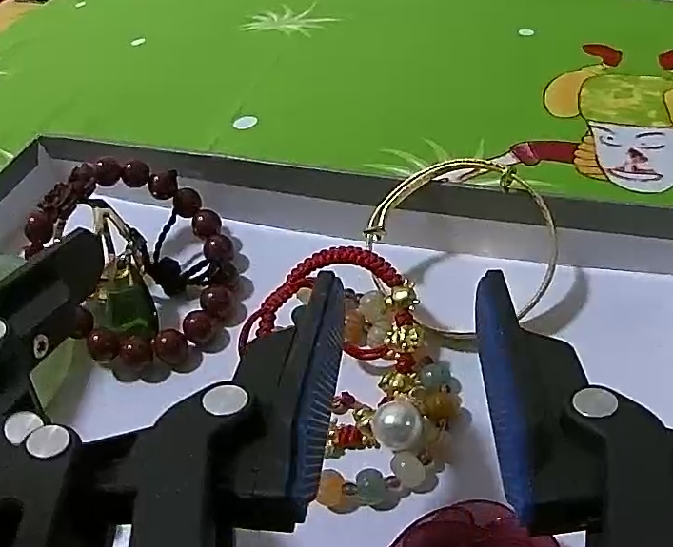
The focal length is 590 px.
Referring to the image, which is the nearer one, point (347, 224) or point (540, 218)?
point (540, 218)

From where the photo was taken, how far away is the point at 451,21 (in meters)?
0.36

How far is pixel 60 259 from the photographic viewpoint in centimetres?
13.0

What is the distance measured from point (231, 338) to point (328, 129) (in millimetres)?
128

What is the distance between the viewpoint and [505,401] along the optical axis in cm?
8.4

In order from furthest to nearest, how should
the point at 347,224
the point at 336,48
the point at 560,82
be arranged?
the point at 336,48, the point at 560,82, the point at 347,224

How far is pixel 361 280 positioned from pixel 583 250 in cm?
7.8

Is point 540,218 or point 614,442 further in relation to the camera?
point 540,218

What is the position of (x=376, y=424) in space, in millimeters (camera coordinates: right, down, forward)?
(10, 41, 156)

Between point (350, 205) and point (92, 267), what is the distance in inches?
3.85

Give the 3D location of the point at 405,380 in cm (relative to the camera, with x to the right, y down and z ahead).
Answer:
(1.9, 3.1, 16.6)

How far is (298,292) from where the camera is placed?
193 millimetres

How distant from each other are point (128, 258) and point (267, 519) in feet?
0.47

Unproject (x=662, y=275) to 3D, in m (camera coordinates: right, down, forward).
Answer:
(0.113, 0.005, 0.185)

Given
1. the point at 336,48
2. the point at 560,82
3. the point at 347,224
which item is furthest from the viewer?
the point at 336,48

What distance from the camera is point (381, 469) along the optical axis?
6.28 inches

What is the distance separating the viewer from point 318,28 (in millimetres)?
367

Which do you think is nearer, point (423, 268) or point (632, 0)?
point (423, 268)

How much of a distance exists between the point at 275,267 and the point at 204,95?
0.15 m

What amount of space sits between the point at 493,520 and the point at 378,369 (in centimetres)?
6.7

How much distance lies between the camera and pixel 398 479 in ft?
0.50

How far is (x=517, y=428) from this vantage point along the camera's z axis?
7.8 cm

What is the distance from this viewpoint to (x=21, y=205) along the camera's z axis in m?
0.24
